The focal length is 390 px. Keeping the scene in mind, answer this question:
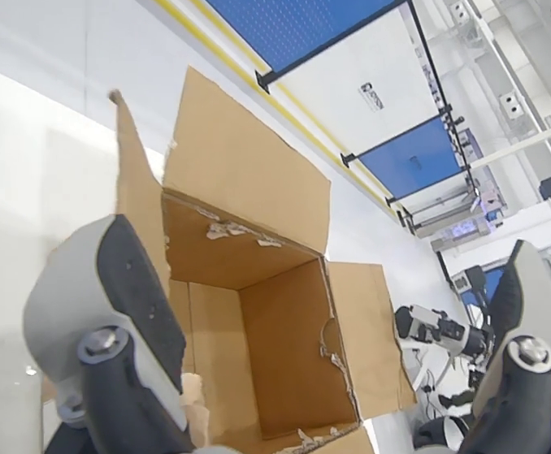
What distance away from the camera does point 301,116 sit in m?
3.117

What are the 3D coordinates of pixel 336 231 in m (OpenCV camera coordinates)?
(0.473, 0.037, 2.997)

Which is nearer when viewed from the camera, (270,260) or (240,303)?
(270,260)

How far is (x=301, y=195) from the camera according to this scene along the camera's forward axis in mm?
529

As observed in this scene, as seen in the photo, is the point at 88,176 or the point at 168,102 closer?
the point at 88,176

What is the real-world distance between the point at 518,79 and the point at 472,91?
855 mm

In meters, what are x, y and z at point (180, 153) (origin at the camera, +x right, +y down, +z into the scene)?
(-0.084, -0.066, 0.359)

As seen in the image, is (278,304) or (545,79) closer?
(278,304)

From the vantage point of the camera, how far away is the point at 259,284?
2.044ft

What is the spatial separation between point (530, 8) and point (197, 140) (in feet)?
29.528

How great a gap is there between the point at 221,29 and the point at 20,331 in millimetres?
2406

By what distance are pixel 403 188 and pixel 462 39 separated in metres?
3.940

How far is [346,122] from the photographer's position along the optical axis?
10.672ft

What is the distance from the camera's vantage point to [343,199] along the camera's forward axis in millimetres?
3470

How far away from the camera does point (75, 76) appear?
137.1 cm

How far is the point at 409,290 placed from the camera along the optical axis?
4.173m

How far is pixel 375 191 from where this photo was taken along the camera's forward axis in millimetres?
4360

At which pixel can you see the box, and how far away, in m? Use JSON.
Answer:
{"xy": [275, 327], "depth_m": 0.590}
